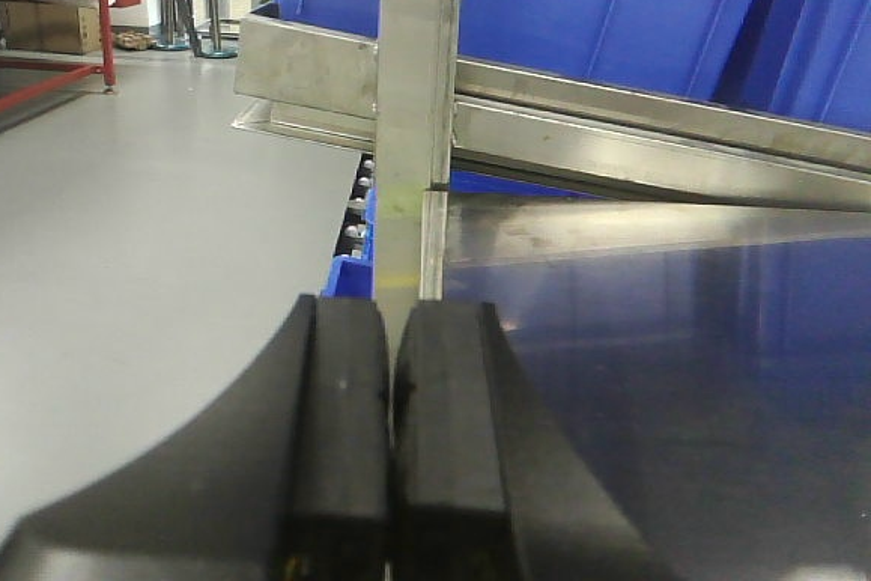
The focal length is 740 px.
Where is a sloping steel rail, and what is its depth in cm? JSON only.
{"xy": [631, 122], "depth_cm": 63.4}
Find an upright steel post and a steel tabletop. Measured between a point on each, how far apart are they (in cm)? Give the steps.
Upright steel post: pixel (420, 69), depth: about 58.9 cm
Steel tabletop: pixel (661, 357), depth: about 38.1 cm
Difference across the image: about 21.0 cm
Depth difference = 58.9 - 38.1 = 20.8 cm
Total distance = sqrt(difference across the image^2 + depth difference^2) = sqrt(21.0^2 + 20.8^2) = 29.6 cm
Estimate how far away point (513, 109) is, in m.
0.621
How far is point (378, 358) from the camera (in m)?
0.101
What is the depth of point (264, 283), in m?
2.075
